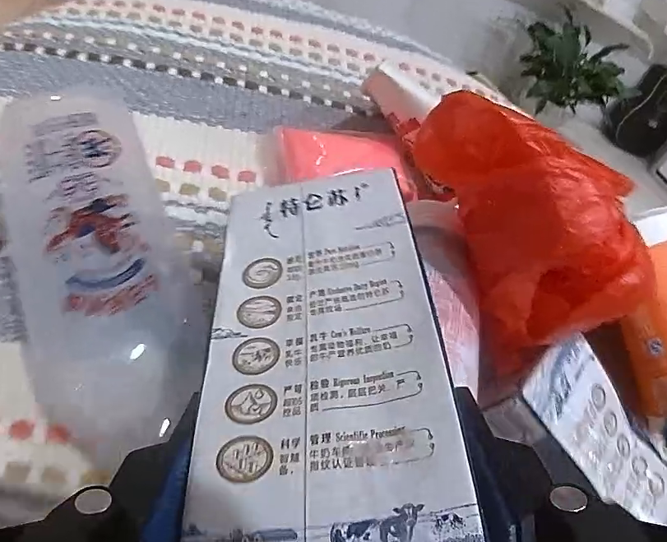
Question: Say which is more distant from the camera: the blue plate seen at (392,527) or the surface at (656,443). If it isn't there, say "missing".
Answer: missing

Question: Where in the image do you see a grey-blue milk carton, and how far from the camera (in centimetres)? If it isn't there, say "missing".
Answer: (326,391), 10.4 centimetres

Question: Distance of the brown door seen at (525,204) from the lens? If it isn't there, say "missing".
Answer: missing

